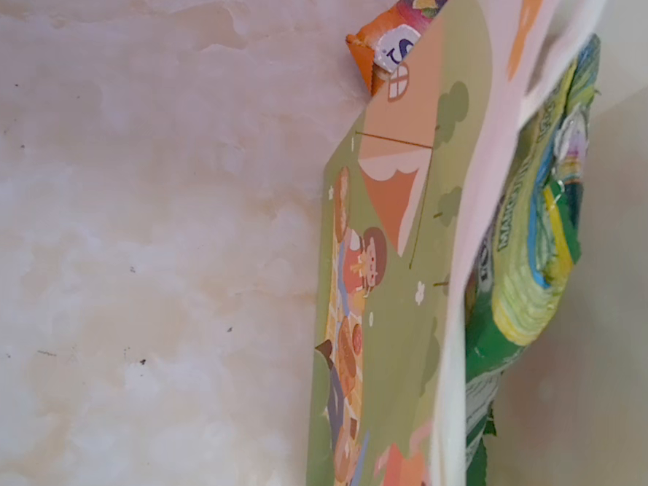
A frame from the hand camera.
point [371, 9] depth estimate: 35 cm
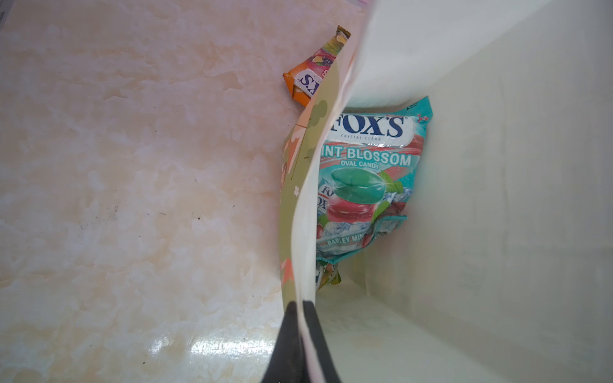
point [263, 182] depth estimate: 31 cm
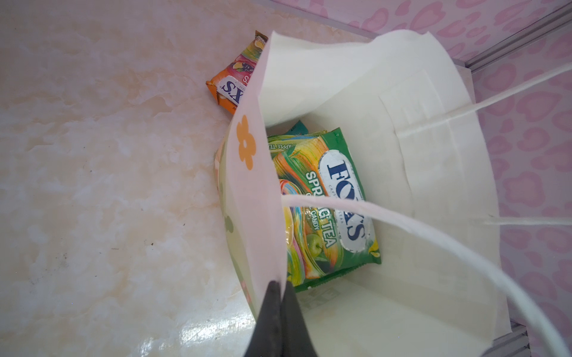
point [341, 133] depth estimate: 23 cm
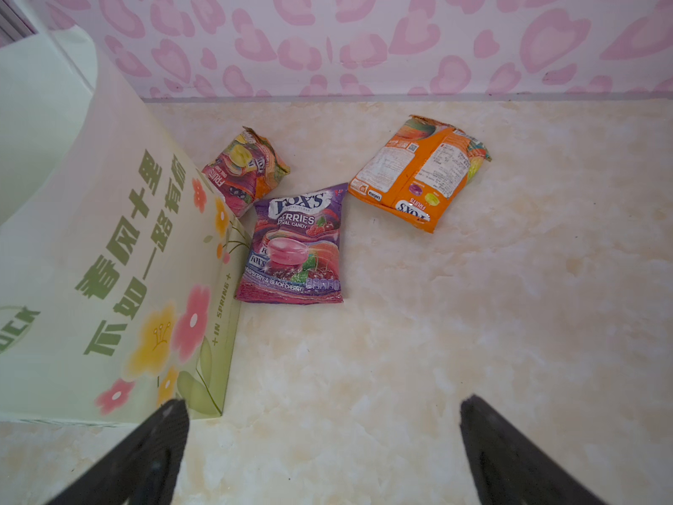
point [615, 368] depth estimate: 28 cm
